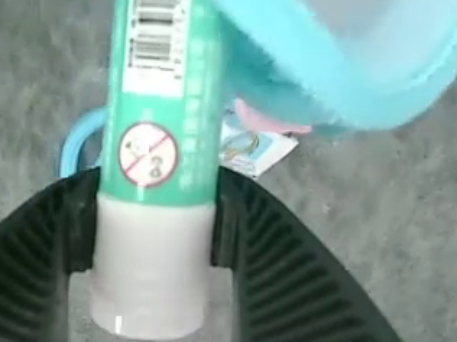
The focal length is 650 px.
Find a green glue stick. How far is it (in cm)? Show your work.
Location: (159, 171)
Opposite edges: (106, 129), (218, 138)
Size in the image = sqrt((218 - 106)^2 + (138 - 129)^2) = 112 px
Physical size ≈ 2.1 cm
Depth = focal length * physical size / size in the image = 650 * 2.1 / 112 = 12.2 cm
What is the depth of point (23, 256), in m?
0.103
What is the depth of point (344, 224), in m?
0.244
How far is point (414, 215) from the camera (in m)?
0.243
